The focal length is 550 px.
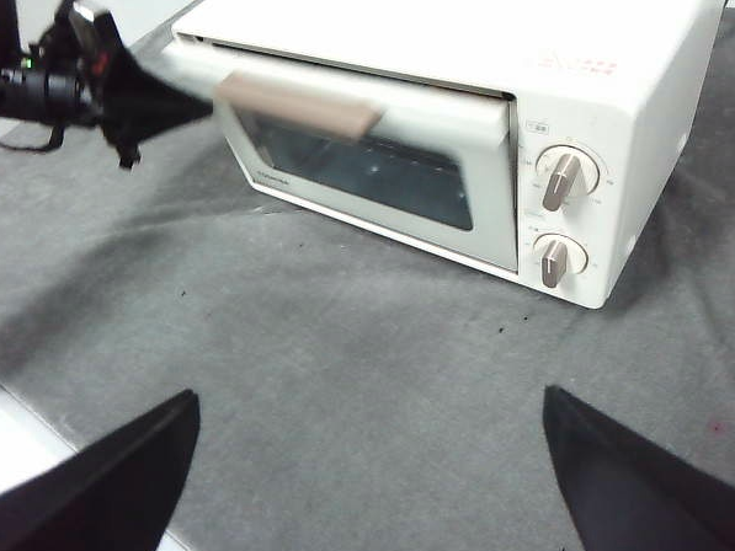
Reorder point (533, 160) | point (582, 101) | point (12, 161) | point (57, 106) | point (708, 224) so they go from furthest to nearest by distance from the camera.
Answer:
point (12, 161) → point (708, 224) → point (57, 106) → point (533, 160) → point (582, 101)

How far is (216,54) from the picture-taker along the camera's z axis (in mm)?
451

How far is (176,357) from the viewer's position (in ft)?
1.636

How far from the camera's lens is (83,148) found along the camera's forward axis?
29.45 inches

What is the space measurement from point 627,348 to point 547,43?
0.756 ft

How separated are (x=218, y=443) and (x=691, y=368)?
0.356m

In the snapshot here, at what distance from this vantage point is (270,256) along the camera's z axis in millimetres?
555

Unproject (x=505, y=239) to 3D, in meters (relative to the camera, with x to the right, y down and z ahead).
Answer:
(0.104, -0.027, 0.416)

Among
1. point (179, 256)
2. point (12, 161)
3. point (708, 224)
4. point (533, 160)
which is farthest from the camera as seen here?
point (12, 161)

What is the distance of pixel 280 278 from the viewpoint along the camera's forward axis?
533 millimetres

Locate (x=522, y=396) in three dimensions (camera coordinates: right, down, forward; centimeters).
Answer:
(11.5, 9.0, 41.1)

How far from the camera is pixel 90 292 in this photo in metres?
0.572

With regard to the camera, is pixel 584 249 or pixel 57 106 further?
pixel 57 106

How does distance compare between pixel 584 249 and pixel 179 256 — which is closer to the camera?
pixel 584 249

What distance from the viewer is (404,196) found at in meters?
0.462

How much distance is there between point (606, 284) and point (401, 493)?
204 mm

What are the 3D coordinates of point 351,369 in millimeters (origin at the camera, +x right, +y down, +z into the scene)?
(-13, 77, 455)

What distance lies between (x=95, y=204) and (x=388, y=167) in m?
0.403

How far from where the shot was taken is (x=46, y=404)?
0.493m

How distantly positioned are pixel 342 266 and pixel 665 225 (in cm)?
28.6

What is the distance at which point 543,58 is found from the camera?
0.317m

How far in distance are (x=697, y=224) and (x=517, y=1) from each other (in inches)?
9.98
